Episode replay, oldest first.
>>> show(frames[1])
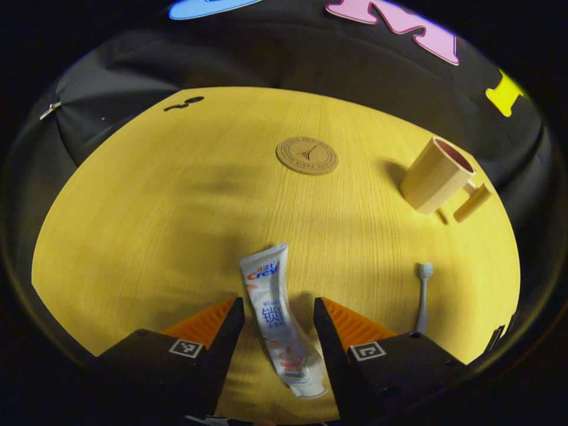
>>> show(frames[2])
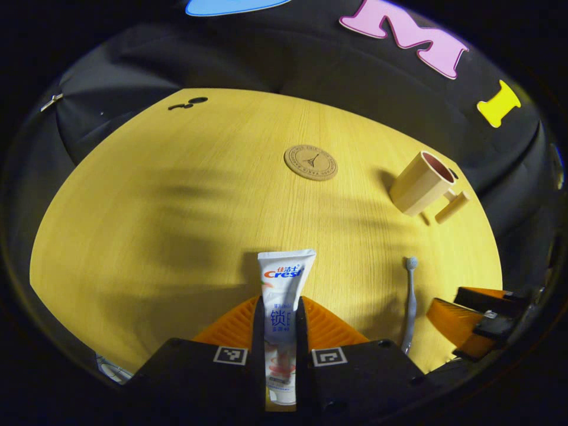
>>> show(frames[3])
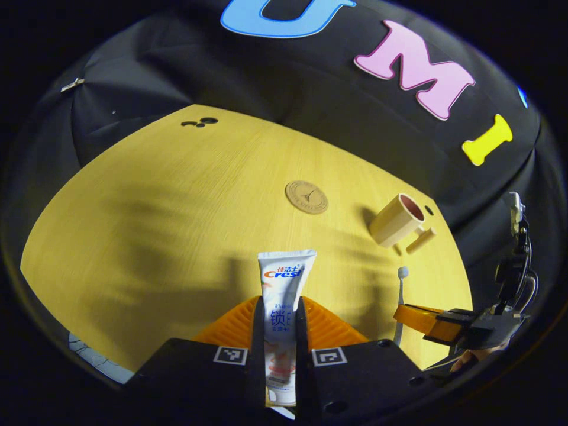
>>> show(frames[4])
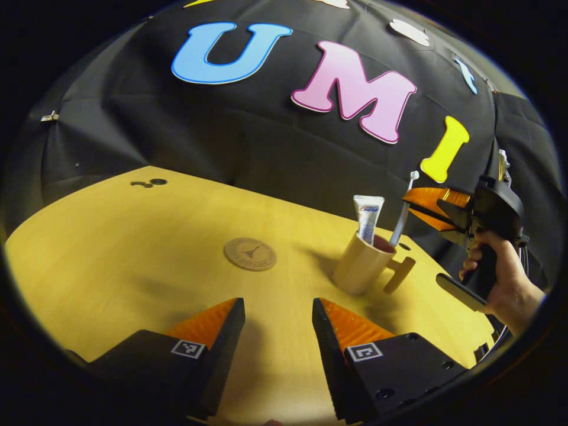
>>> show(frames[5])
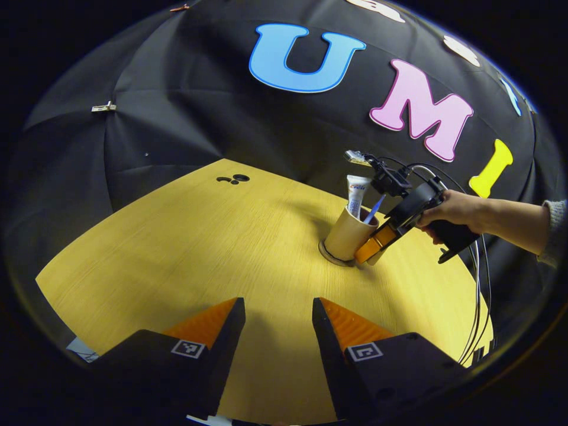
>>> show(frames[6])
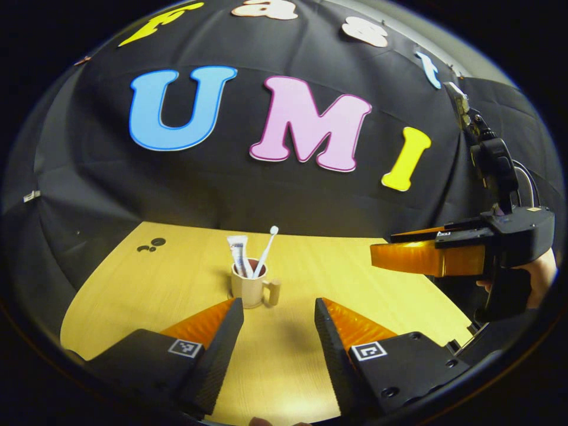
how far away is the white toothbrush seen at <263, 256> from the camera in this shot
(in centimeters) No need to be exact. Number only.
42

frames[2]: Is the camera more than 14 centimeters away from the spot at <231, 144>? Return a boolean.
True

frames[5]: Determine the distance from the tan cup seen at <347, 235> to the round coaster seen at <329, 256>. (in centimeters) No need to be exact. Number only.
6

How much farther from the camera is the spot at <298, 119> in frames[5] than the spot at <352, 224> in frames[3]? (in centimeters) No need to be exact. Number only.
15

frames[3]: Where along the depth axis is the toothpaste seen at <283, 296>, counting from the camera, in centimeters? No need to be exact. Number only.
13

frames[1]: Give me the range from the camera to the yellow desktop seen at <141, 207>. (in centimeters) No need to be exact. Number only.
18

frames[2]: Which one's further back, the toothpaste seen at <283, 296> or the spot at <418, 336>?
spot at <418, 336>

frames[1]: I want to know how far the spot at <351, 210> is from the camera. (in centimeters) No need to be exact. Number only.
21

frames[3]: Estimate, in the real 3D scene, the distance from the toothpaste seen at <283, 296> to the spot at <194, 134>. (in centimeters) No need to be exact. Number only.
46

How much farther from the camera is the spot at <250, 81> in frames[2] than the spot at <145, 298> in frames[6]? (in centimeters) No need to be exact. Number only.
10

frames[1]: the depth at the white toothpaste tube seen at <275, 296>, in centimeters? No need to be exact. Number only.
14

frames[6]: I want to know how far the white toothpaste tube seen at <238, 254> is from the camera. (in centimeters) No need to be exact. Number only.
38

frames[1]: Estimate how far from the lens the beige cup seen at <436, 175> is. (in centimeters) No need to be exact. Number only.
17

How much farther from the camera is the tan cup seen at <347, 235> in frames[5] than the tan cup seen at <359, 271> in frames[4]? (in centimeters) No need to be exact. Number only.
8

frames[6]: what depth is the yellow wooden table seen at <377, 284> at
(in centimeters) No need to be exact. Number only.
53

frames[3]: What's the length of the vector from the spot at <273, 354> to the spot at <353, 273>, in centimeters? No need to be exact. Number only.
22

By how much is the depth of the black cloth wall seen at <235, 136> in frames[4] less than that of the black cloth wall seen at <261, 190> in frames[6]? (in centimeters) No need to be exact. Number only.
13

